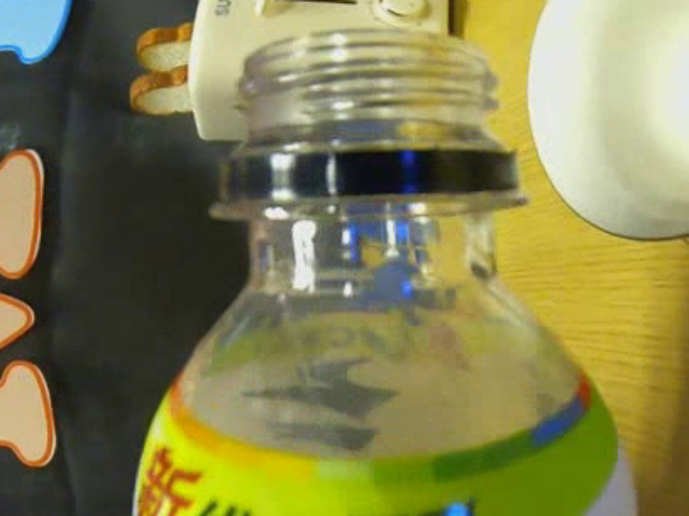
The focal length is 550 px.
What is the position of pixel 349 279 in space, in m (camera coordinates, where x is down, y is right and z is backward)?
(0.003, 0.001, -0.070)

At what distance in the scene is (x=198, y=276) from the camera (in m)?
0.659

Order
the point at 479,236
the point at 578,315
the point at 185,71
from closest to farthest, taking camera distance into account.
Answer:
1. the point at 479,236
2. the point at 578,315
3. the point at 185,71

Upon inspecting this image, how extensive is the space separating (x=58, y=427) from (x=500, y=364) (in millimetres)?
706

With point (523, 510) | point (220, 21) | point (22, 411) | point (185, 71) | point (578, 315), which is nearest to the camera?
point (523, 510)

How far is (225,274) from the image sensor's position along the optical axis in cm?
67.0

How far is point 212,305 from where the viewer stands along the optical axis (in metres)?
0.666

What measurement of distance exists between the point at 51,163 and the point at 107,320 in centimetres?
23.7

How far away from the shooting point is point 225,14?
0.341 m

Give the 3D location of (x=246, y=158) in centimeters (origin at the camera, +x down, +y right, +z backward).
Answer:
(-1.6, -1.3, -7.2)

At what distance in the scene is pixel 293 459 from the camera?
0.191ft

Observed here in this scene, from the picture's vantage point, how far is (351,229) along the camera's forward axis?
0.069 metres

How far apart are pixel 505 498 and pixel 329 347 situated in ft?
0.099

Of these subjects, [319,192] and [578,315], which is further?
[578,315]

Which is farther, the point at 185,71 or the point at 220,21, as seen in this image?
the point at 185,71

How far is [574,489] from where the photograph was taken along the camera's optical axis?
0.057m

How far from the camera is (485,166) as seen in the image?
7.0cm

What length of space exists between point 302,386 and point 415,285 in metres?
0.021

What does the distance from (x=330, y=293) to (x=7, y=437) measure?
72.1 cm

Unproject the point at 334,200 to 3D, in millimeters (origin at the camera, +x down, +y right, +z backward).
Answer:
(-8, -1, -67)

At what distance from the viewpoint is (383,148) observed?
67 millimetres

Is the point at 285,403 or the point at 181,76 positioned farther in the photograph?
the point at 181,76

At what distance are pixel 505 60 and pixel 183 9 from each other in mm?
500
